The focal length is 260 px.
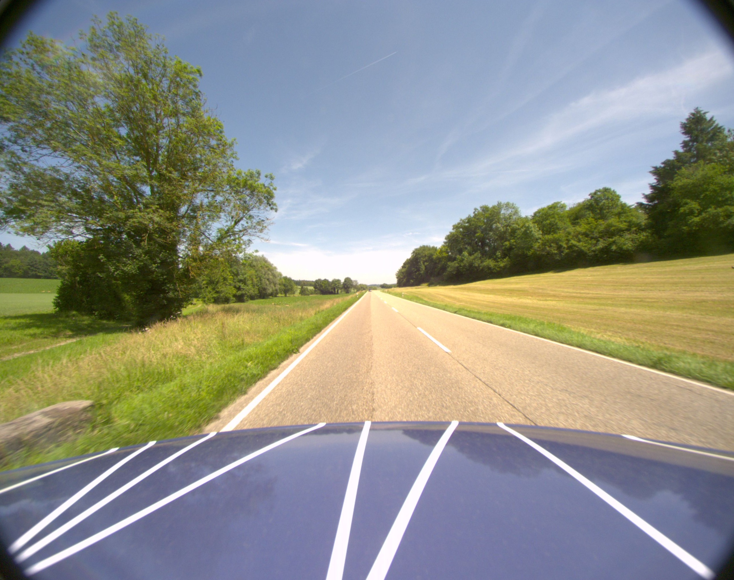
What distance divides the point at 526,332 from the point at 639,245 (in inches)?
2336

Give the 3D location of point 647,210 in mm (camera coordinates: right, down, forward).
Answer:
(55449, -16308, 51202)

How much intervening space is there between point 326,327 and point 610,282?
3491cm

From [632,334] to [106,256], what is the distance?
101ft

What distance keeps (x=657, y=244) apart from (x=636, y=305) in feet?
141

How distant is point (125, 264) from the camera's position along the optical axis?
51.9 ft

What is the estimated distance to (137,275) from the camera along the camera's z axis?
16254 mm

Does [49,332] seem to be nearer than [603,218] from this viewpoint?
Yes

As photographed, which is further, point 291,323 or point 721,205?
point 721,205

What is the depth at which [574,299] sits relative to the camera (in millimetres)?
24928

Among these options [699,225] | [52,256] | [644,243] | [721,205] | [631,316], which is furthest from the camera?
[644,243]

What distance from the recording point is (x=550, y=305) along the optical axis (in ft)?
74.0

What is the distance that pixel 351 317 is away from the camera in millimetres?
15885

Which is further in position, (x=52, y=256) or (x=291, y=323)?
(x=52, y=256)

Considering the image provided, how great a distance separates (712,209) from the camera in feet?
125

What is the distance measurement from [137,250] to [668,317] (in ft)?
104

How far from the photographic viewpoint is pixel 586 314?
55.9 ft

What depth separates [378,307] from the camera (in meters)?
23.6

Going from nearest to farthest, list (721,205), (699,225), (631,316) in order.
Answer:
(631,316) < (721,205) < (699,225)

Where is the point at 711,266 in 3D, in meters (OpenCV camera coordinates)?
(39.10, -2.95, 29.42)

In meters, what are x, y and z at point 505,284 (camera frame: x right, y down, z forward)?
(25.58, -1.55, 48.06)

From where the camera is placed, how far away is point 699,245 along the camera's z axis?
40.6 meters

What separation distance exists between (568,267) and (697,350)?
2431 inches
